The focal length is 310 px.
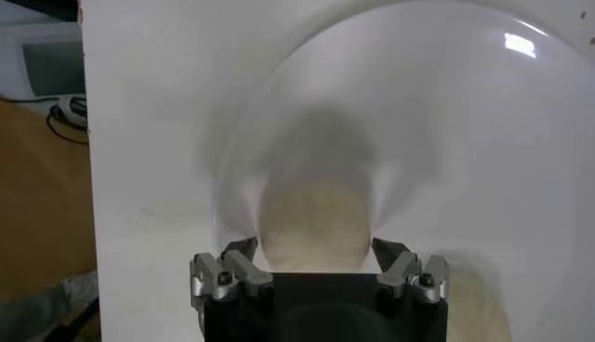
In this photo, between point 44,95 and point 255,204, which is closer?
point 255,204

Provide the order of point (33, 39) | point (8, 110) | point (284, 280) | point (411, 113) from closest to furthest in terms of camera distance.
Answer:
point (284, 280)
point (411, 113)
point (33, 39)
point (8, 110)

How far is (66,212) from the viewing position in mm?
921

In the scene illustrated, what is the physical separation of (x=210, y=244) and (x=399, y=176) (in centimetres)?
16.3

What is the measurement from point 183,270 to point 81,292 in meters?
0.904

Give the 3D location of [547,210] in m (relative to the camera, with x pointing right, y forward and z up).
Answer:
(0.198, 0.243, -0.031)

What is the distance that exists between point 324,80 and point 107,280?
0.787 feet

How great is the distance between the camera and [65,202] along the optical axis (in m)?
0.919

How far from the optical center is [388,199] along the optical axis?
0.803 ft

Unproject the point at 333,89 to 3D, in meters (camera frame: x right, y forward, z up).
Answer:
(0.024, 0.228, 0.062)

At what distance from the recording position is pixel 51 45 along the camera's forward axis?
73.1 centimetres

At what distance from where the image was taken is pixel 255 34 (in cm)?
24.0

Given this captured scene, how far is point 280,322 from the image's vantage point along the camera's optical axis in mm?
129

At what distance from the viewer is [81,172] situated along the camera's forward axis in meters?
0.916

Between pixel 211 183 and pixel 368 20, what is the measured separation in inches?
6.72

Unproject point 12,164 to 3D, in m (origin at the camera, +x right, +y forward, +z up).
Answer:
(-0.850, 0.890, 0.022)

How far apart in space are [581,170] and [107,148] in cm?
37.5

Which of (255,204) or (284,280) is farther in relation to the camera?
(255,204)

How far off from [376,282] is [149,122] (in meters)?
0.208

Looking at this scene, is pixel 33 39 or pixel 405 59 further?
pixel 33 39

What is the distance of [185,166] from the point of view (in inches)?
9.69

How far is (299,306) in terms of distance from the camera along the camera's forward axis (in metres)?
0.140

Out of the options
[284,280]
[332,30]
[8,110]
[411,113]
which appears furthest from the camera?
[8,110]
